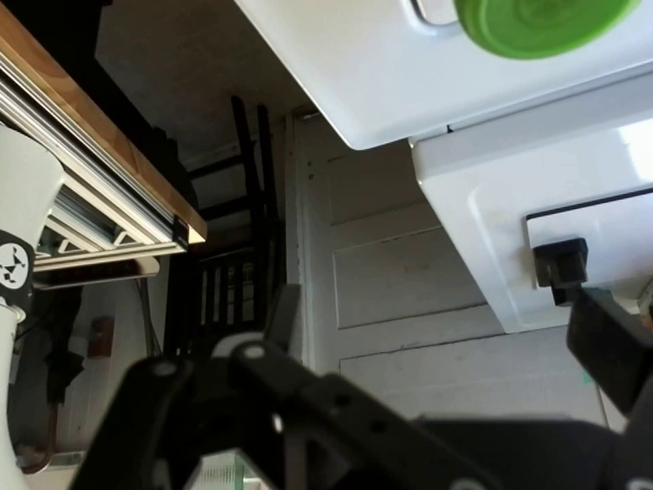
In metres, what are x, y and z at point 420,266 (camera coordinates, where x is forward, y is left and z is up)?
(1.439, -0.272, -0.062)

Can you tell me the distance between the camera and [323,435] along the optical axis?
8.6 centimetres

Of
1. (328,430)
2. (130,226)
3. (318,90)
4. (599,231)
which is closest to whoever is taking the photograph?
(328,430)

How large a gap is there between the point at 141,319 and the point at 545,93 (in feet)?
5.51

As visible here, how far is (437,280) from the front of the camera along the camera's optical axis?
1403 millimetres

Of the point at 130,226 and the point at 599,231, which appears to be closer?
the point at 599,231

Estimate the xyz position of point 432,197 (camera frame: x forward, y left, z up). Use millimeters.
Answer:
(474, -101, 46)

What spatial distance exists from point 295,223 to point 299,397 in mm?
1548

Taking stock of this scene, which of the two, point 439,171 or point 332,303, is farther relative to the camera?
point 332,303

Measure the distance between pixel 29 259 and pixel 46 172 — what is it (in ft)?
0.27

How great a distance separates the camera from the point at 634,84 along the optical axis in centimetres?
38.6

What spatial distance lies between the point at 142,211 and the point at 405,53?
0.40 meters

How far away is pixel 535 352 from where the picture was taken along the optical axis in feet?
4.04

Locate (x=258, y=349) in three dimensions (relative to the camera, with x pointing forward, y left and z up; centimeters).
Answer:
(11.5, 1.6, -2.4)

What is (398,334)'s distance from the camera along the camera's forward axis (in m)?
1.40

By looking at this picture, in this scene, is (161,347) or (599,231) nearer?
(599,231)

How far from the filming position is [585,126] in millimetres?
394

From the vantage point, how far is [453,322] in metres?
1.34

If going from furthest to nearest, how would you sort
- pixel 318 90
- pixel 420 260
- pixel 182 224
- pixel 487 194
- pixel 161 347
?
pixel 161 347 → pixel 420 260 → pixel 182 224 → pixel 487 194 → pixel 318 90

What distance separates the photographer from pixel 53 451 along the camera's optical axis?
67.23 inches

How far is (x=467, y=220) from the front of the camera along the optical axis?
53.2cm

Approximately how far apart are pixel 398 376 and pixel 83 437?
1134 millimetres

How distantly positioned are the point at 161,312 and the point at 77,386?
434mm
